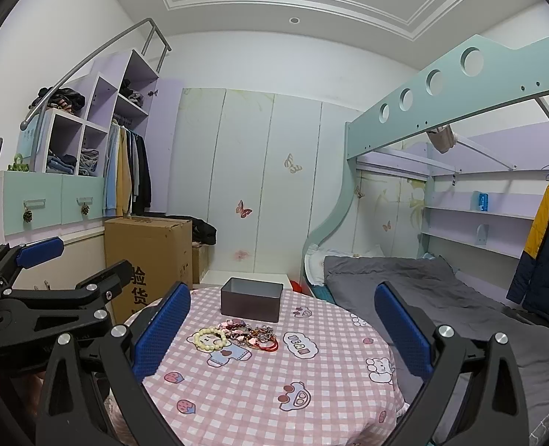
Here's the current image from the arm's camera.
Question: Range to the point at (348, 55) in m? Use a full sentence.
Answer: The depth of the point at (348, 55) is 1.66 metres.

Question: Distance of the point at (471, 194) relative to the point at (361, 291) in m? Use a full sentence.
Answer: distance from the point at (361, 291) to the point at (471, 194) is roughly 1.16 metres

Question: How far off is the point at (471, 194) from whoever took this picture in m? Use a full sentence.
Answer: In this image, the depth of the point at (471, 194) is roughly 1.25 metres.

Question: Which has more distance from the camera: the point at (361, 291) or the point at (138, 268)? Use a full sentence.
Answer: As for the point at (138, 268) and the point at (361, 291), the farther away is the point at (361, 291).

Question: I'd like to know which is nearer the camera: the point at (410, 194) or the point at (237, 405). Use a full sentence.
Answer: In the comparison between the point at (410, 194) and the point at (237, 405), the closer to the camera is the point at (237, 405).

